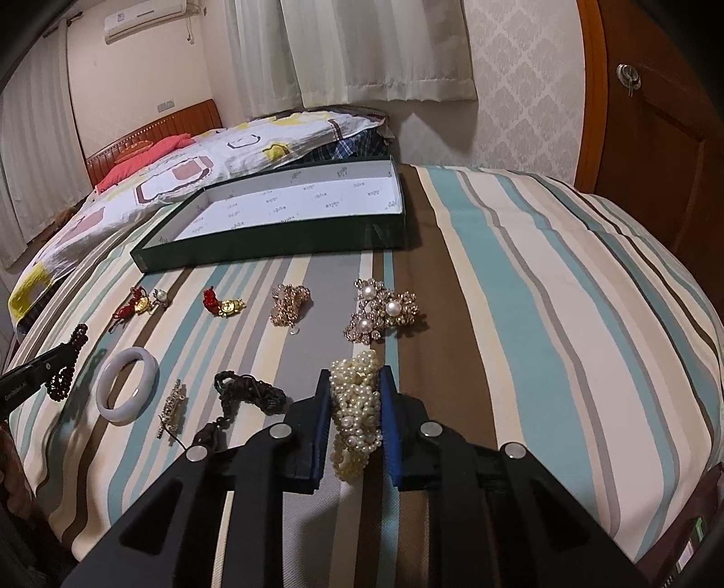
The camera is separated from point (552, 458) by 98 mm.
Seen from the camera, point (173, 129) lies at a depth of 1763 mm.
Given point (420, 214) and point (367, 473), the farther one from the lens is point (420, 214).
